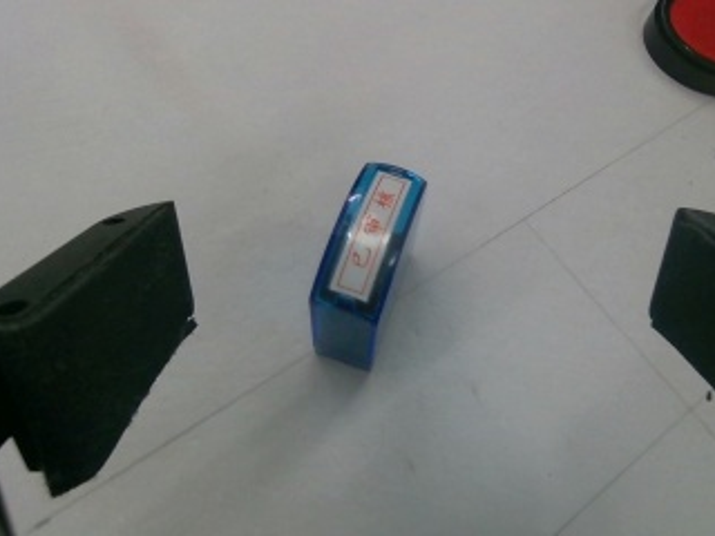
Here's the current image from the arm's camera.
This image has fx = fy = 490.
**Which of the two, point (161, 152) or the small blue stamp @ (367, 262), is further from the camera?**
Farther: point (161, 152)

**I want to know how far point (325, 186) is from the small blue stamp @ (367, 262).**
8.4 cm or so.

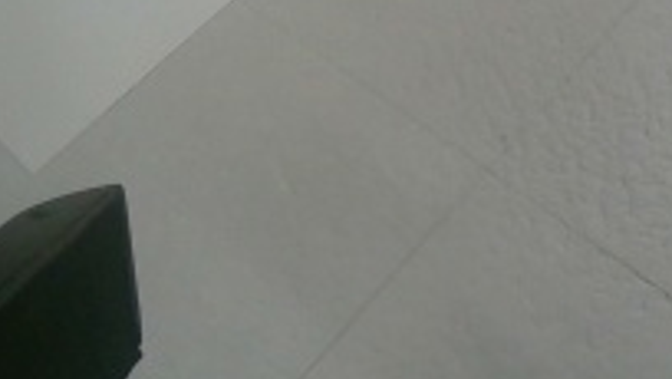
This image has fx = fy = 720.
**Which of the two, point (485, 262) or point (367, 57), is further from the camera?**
Farther: point (367, 57)

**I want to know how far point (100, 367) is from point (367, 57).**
13.9 cm or so.

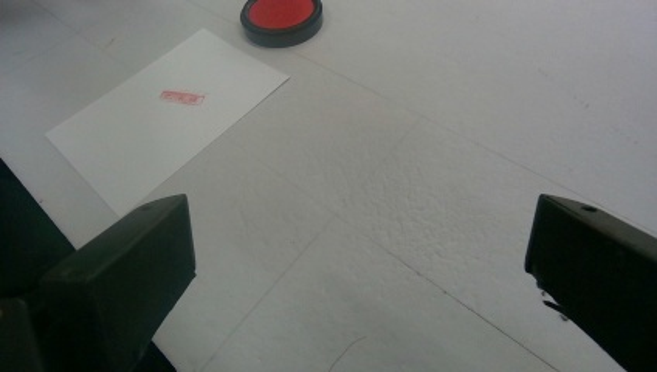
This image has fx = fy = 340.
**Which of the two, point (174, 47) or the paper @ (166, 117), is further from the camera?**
Farther: point (174, 47)

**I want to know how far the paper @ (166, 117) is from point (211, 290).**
13.5 cm or so.

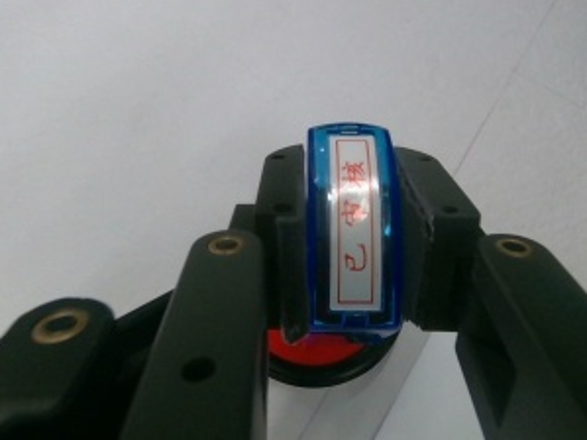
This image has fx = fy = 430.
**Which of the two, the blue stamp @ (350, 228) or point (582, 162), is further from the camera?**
Farther: point (582, 162)

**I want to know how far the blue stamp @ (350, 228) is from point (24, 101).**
17.6 cm or so.

